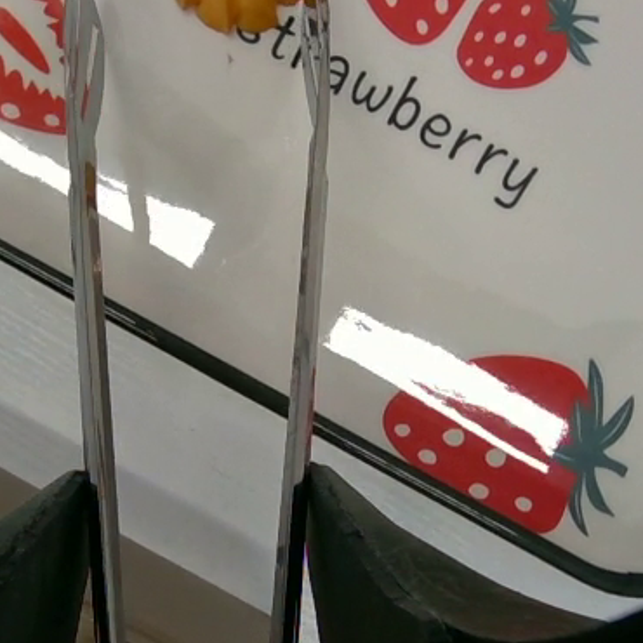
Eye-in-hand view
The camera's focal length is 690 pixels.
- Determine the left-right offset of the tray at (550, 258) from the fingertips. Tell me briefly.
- 11.4 cm right or so.
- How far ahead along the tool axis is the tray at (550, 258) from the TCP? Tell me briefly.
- Something like 9.7 cm.
